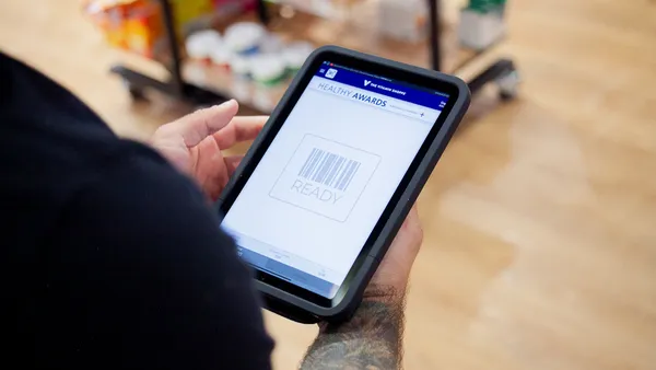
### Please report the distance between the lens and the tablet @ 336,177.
about 95.2cm

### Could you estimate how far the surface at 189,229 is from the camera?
about 66.5cm

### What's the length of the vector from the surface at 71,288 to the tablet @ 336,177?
about 33.2cm

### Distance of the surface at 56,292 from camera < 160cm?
yes

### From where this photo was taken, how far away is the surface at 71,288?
about 65.9cm

